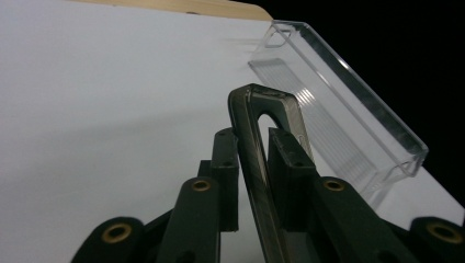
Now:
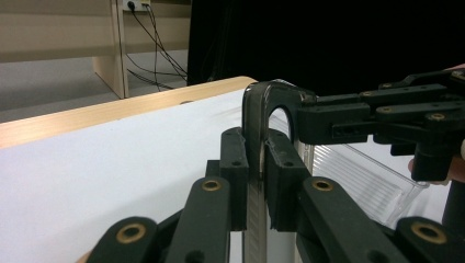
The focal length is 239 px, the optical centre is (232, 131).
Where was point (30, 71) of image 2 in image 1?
out of view
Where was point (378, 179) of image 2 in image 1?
[361, 155]
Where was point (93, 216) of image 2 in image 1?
[77, 112]
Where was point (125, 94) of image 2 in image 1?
out of view
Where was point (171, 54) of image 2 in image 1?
out of view
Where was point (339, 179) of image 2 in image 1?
[329, 145]
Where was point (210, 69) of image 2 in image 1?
out of view
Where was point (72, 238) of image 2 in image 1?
[51, 130]
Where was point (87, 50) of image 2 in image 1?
out of view
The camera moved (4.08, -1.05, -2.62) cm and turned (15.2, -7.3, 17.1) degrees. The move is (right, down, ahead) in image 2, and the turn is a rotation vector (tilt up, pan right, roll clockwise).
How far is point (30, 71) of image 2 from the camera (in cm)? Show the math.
Match in image 1: out of view, so can't triangulate
Estimated depth ≈ 180.5 cm
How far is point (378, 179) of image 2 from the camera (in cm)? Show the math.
Match in image 1: (361, 155)
Lens distortion: small
Without the rotation = (361, 155) rotated by (-15.2, 7.3, -17.1) degrees = (422, 176)
Disparity in x = 422 - 378 = 44 px
Pixels from centre = 422 - 232 = 190 px
Depth = (focal length × move right - pixels from centre × move ahead) / disparity = (239 × 4.08 - 190 × (-2.62)) / 44 = (975.12 - (-497.8)) / 44 = 1472.92 / 44 = 33.5 cm
